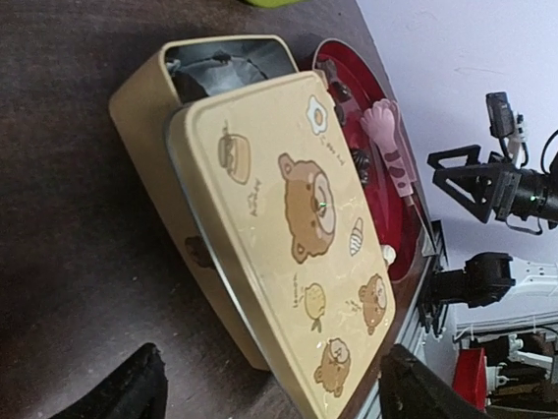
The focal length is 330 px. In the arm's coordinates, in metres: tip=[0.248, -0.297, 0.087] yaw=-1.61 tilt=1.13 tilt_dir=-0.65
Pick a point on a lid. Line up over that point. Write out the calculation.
Lid: pixel (259, 153)
Going straight down, the gripper lands at: (146, 344)
Offset right in the image ≈ 0.009 m
Offset up in the image ≈ 0.083 m
Image right, in the arm's axes = (cos(yaw), sin(yaw)) = (cos(-1.61), sin(-1.61)) = (-0.039, -0.999)
Image up, in the arm's axes = (-sin(yaw), cos(yaw)) = (0.999, -0.039)
Move = offset right × image right + offset up × image up = 0.009 × (-0.039, -0.999) + 0.083 × (0.999, -0.039) = (0.083, -0.012) m
Target = tip + move = (0.248, -0.297) + (0.083, -0.012) = (0.331, -0.309) m
Length of the move = √(0.083² + (-0.012)²) = 0.084 m
Lined up already (within 0.02 m)? 0.084 ≥ 0.02, so no
